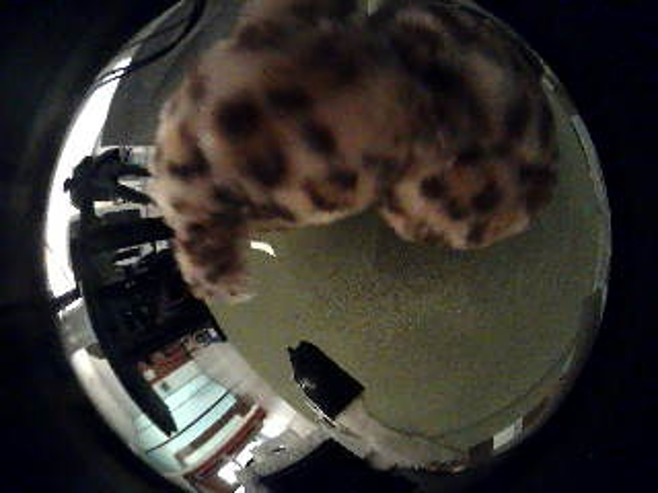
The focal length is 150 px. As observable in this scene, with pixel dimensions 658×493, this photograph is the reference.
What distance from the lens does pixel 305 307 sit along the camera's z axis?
0.129 m

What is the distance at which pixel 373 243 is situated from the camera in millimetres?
98

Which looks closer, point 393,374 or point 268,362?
point 393,374

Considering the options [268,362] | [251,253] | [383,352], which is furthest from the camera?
[268,362]

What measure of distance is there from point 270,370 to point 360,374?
157mm

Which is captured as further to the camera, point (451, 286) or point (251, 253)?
point (251, 253)

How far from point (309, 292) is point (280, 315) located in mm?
51

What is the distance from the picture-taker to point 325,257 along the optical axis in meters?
0.112

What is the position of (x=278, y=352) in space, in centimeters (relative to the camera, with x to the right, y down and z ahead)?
(-6.3, 14.0, 16.2)

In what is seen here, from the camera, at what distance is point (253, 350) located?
189mm

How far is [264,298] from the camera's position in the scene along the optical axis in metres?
0.148

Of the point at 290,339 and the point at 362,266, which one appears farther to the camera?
the point at 290,339

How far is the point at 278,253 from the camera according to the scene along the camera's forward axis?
128 mm

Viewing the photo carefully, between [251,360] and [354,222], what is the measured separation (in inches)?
11.21

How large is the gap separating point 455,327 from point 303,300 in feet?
0.421

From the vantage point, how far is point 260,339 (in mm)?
172

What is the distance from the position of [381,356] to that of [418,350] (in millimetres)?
33

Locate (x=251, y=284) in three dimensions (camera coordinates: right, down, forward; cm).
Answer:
(-8.3, 4.6, 15.3)

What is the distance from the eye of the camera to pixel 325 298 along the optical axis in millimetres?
119

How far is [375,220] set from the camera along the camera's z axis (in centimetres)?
9.4

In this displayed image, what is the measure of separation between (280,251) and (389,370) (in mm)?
152

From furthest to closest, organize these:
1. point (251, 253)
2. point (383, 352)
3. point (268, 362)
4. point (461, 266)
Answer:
point (268, 362) > point (251, 253) > point (383, 352) > point (461, 266)

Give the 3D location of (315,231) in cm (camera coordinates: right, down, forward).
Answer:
(-0.9, -0.8, 11.2)
